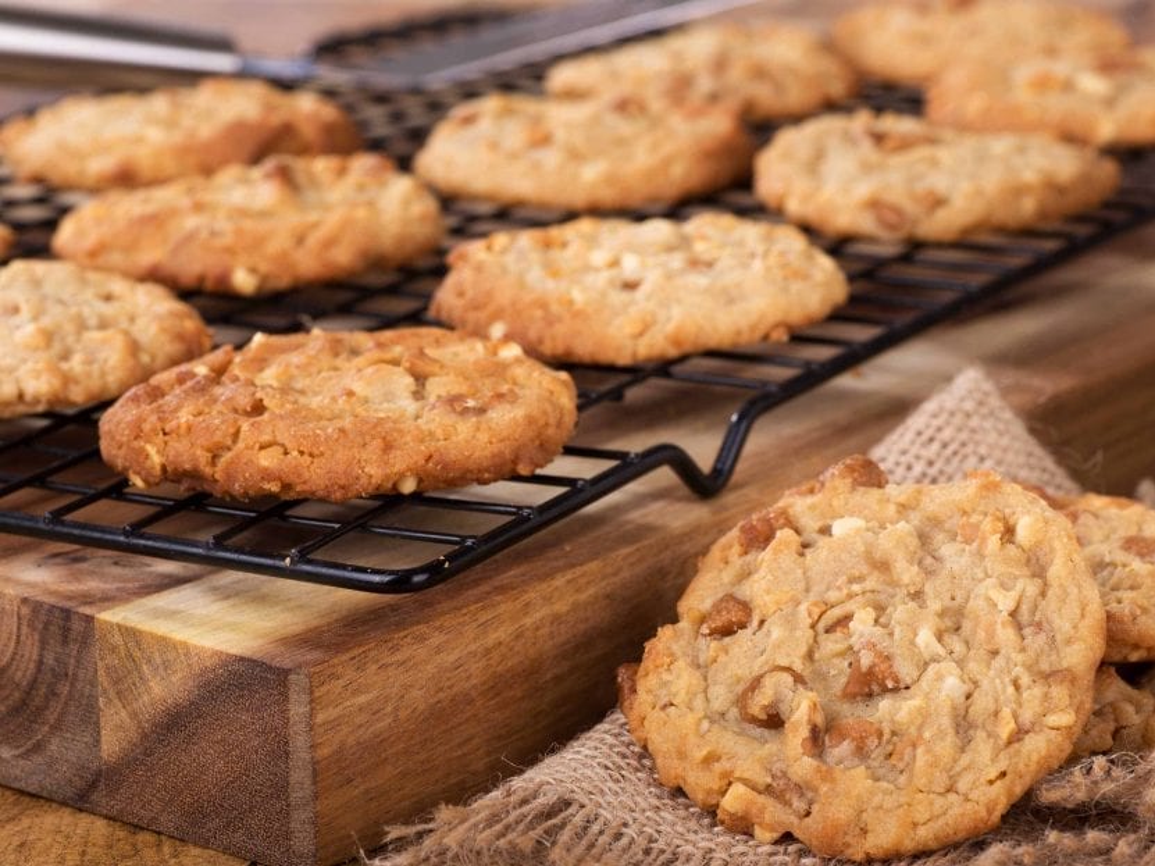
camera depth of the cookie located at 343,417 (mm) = 511
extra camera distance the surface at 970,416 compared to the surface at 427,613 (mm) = 80
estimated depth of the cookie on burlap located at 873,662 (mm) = 468
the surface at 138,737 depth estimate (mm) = 489
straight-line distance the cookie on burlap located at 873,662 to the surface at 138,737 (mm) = 115
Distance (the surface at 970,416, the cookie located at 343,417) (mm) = 121
